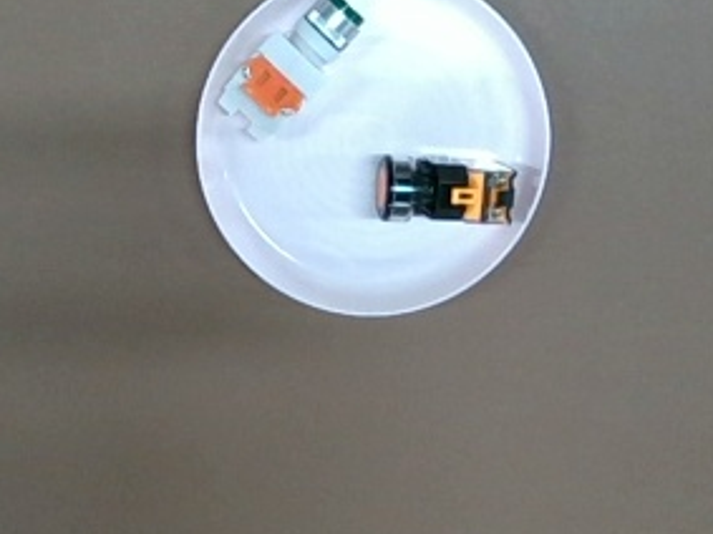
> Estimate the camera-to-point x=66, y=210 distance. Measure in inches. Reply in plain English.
Estimated at 21.1 inches.
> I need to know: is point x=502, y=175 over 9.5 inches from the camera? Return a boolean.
true
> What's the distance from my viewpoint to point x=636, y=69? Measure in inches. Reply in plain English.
20.4 inches, roughly.
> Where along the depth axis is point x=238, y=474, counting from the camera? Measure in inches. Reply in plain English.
About 22.5 inches.
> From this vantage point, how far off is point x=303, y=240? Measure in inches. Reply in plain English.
It's about 21.2 inches away.
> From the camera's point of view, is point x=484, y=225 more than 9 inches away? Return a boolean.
true
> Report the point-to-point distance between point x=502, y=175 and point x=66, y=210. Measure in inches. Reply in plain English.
Looks like 9.4 inches.
